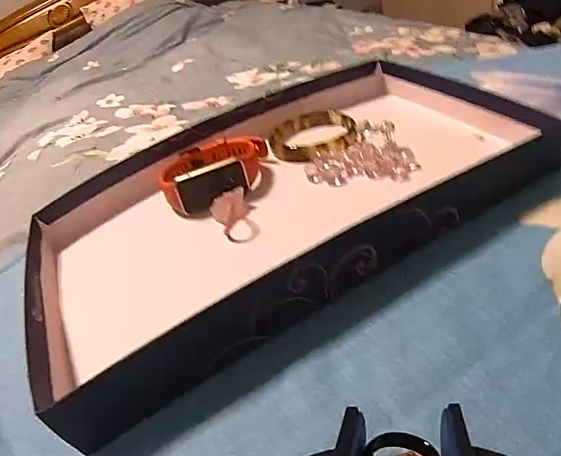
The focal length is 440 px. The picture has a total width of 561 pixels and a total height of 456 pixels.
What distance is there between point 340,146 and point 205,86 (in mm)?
661

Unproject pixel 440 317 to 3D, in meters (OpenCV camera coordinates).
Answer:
(0.063, 0.035, 0.163)

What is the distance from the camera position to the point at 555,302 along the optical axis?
153mm

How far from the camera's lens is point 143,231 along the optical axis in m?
0.272

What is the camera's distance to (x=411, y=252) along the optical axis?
195mm

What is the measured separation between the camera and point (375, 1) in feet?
8.187

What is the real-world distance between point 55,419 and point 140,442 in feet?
0.116

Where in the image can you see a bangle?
(314, 135)

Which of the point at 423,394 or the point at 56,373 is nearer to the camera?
the point at 423,394

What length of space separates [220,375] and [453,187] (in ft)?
0.423

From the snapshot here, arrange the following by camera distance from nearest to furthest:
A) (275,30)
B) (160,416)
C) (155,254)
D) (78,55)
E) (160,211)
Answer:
(160,416)
(155,254)
(160,211)
(275,30)
(78,55)

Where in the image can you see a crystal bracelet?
(365,160)

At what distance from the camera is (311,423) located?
0.464 ft

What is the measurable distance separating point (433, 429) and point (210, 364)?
0.287 ft

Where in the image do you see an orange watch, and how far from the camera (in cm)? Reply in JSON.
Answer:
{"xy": [214, 176], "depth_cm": 25.9}

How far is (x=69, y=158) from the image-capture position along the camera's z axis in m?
0.556

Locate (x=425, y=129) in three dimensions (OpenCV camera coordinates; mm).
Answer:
(99, -72, 297)

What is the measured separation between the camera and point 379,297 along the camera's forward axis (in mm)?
180

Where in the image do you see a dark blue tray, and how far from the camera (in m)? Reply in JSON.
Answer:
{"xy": [282, 304], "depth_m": 0.170}

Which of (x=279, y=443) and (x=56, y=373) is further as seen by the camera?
(x=56, y=373)

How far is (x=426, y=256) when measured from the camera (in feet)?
0.634
